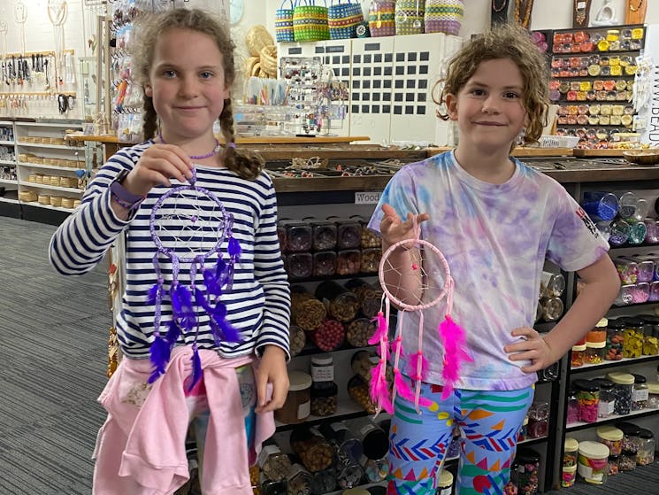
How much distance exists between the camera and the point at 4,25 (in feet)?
35.3

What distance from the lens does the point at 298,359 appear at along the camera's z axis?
8.01 feet

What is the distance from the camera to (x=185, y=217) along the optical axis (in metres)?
1.41

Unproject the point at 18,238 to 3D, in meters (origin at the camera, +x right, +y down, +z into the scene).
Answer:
(-3.95, -0.11, 8.52)

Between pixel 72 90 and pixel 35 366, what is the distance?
21.1 feet

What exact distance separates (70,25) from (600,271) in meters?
9.51

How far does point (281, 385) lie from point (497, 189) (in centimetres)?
68

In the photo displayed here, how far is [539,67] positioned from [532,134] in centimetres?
16

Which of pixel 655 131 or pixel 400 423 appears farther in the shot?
pixel 655 131

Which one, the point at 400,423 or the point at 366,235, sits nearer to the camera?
the point at 400,423

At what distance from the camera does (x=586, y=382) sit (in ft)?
9.82

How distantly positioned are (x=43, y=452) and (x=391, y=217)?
2519 millimetres

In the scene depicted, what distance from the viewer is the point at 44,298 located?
576 centimetres

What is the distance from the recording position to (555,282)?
2695mm

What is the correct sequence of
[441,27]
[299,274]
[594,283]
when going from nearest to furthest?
1. [594,283]
2. [299,274]
3. [441,27]

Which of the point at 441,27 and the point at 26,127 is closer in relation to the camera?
the point at 441,27

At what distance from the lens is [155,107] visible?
1407mm

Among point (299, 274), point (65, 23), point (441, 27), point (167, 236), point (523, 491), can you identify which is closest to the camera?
point (167, 236)

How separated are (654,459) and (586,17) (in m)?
4.99

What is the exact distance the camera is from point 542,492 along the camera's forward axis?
2.88m

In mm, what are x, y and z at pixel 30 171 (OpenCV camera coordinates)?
(-4399, -1119, 9883)

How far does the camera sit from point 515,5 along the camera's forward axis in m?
7.18

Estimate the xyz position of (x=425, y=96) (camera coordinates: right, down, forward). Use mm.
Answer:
(875, -1372, 6094)
